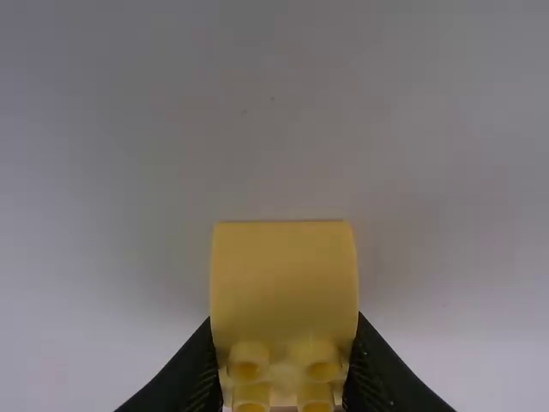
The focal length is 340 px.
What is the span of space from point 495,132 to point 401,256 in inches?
1.45

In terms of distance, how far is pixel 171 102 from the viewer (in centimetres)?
6.2

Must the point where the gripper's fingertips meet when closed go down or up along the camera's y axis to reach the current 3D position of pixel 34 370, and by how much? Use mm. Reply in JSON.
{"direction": "down", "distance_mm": 23}

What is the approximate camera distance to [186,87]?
0.061 meters

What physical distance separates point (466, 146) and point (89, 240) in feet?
0.294

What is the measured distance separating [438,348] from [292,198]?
8.4cm

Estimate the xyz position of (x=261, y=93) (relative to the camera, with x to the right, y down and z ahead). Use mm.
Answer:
(-4, -21, 62)

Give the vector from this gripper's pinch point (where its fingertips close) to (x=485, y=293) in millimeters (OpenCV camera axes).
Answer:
(60, -10, 4)

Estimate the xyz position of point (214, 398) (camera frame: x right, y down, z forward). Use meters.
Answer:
(-0.016, 0.045, 0.079)

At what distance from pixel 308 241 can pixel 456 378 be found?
102 mm

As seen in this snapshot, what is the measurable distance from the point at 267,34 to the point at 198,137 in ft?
0.076

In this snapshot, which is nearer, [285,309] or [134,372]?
[285,309]

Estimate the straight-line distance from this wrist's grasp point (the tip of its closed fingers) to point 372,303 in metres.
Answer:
0.028

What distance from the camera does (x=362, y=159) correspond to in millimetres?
70

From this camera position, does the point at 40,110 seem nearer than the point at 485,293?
Yes

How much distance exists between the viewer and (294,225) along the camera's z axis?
0.077 m

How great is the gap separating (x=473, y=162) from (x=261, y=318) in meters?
0.056

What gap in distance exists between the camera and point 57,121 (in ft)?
0.209

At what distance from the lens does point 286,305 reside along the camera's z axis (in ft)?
0.233

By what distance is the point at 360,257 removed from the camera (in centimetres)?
8.8

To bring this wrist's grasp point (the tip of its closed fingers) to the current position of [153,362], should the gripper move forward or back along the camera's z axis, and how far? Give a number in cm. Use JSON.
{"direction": "forward", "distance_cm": 2.3}

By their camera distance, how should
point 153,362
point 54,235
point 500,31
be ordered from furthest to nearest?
point 153,362 > point 54,235 > point 500,31

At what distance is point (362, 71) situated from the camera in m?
0.060

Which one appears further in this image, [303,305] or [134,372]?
[134,372]

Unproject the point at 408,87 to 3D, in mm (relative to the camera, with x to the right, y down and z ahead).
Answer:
(23, -22, 62)

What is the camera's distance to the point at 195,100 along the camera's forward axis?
0.062 meters

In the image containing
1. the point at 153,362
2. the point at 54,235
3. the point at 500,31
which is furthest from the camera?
the point at 153,362
